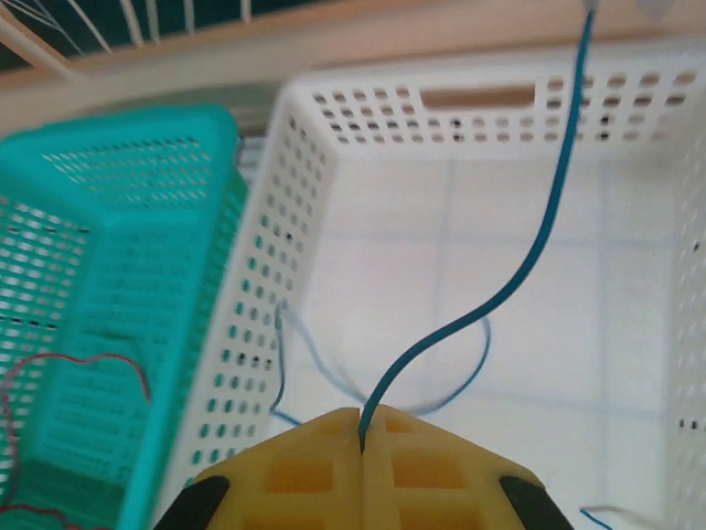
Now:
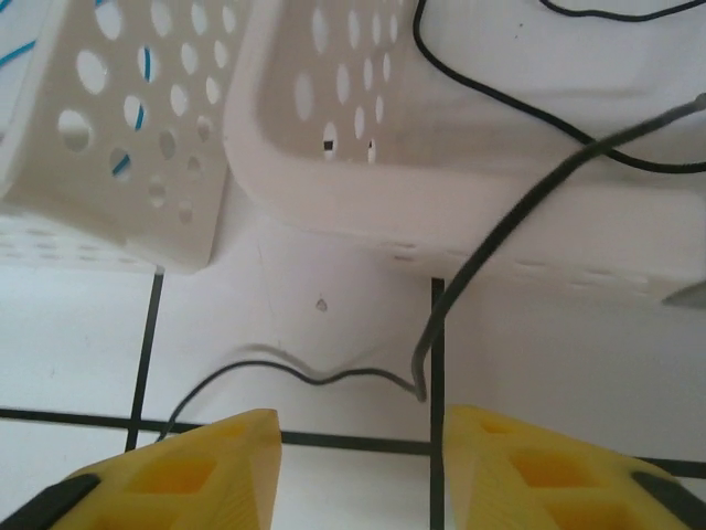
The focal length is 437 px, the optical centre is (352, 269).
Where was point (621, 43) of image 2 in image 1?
out of view
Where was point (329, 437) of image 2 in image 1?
out of view
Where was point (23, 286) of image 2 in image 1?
out of view
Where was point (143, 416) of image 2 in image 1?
out of view
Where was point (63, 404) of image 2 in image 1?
out of view
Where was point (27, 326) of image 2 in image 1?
out of view
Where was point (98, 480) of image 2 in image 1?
on the gripper
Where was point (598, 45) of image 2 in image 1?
out of view
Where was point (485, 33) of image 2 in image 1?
out of view
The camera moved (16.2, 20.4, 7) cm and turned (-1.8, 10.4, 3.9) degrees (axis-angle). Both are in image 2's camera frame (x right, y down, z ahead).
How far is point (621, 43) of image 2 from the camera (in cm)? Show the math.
Match in image 1: out of view, so can't triangulate
Estimated depth ≈ 14.2 cm
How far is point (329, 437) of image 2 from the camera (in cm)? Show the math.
Match in image 1: out of view, so can't triangulate
Estimated depth ≈ 13.1 cm
